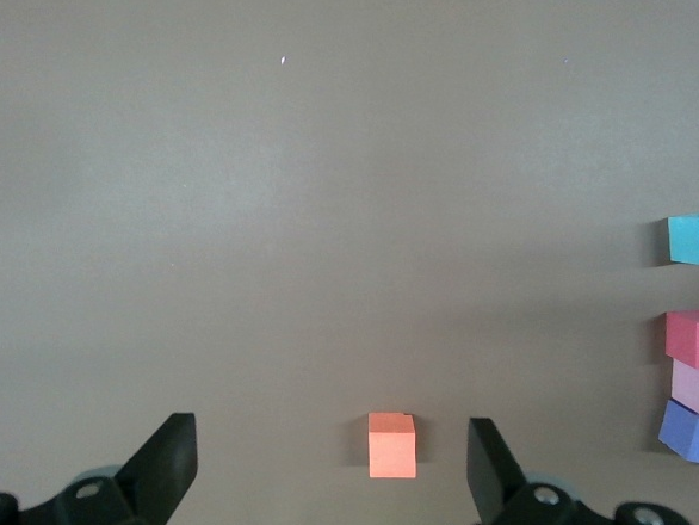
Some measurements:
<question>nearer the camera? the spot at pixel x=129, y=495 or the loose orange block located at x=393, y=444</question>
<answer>The spot at pixel x=129, y=495.</answer>
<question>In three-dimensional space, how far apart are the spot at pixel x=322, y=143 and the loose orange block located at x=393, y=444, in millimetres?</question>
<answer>Approx. 399 mm.</answer>
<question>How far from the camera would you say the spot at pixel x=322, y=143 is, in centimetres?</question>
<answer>Approx. 60.6 cm.</answer>
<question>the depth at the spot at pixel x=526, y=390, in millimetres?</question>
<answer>Approx. 632 mm.</answer>
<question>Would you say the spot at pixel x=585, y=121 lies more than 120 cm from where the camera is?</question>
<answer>No.</answer>
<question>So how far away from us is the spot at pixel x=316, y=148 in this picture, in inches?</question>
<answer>Approx. 23.9 in.</answer>
